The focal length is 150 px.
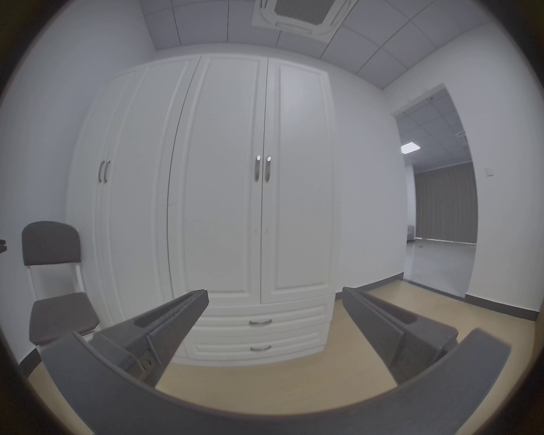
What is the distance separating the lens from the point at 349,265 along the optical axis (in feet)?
4.477

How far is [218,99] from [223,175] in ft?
1.281

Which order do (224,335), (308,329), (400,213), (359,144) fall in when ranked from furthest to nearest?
(400,213)
(359,144)
(308,329)
(224,335)

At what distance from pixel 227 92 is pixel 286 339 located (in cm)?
129.6

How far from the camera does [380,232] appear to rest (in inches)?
57.56

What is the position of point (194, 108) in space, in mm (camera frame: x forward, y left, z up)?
(536, 361, 509)

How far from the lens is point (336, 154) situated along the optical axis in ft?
2.249

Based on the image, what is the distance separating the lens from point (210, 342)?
1.839ft

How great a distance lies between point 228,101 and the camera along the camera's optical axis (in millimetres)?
568

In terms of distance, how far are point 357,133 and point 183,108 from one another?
1.661 metres

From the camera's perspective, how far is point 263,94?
1.971 feet

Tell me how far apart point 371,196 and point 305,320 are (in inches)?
55.37

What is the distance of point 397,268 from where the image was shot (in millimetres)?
1570

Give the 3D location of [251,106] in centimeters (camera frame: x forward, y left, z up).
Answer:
(59.2, 9.7, 52.8)

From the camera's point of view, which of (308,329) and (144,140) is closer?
(144,140)

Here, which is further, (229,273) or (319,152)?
(319,152)

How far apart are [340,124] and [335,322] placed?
6.215ft

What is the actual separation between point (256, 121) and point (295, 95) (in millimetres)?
285

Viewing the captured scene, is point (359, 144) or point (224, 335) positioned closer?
point (224, 335)

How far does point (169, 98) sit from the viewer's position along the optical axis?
0.503 m

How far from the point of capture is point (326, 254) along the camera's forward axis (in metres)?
0.683

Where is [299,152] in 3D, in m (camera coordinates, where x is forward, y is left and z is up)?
(0.645, -0.128, 0.302)

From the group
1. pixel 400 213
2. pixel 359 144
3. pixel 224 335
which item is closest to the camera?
pixel 224 335
